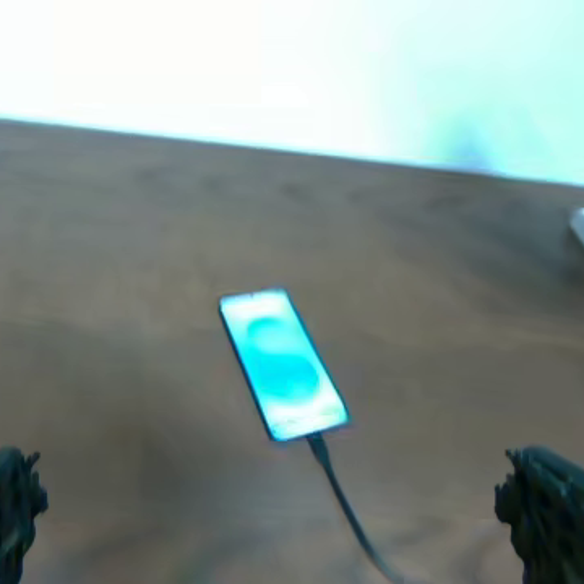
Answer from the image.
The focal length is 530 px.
Is the phone at column 302, row 407 still farther away than 0.1 m along the line the tool tip is pointing?
a: No
b: Yes
b
How far left/right must the TCP travel to sit in line with the phone at column 302, row 407?
a: 0.033 m to the right
b: 0.033 m to the left
a
